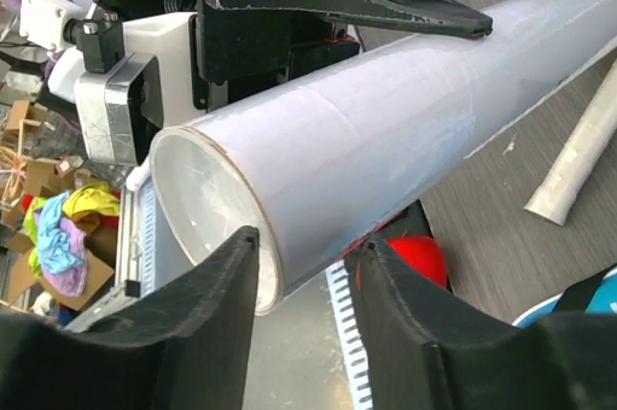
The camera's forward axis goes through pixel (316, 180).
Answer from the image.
What are the components, in mm, of the vector that starts at the fingertips and ends at the red ball? Use camera axes x forward, y right, z down.
Answer: (239, 88, 41)
In mm, what is the displacement from the camera's optical center to the white racket handle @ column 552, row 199? Use the axes x forward, y right, z down.
Answer: (363, 182, 15)
Describe the tube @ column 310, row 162's position with the gripper's fingertips as the reference point: three values x, y, z in mm, camera axes x forward, y right, z down.
Answer: (-6, 1, -23)
